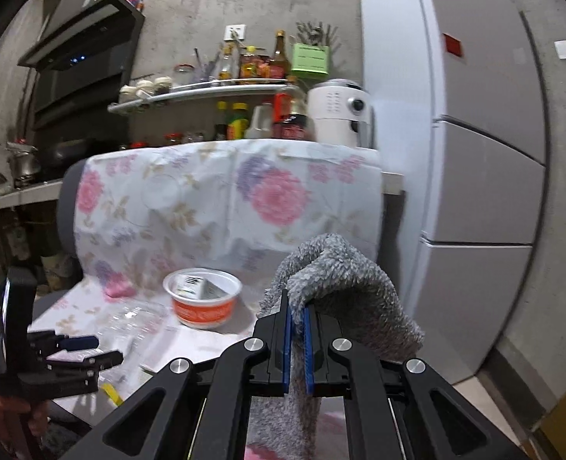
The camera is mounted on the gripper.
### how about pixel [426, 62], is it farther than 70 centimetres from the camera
No.

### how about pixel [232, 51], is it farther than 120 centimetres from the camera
No.

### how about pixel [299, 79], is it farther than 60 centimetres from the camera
Yes.

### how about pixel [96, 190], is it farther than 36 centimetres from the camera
Yes.

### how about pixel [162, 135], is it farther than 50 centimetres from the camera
Yes.

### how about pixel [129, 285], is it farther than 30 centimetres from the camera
Yes.

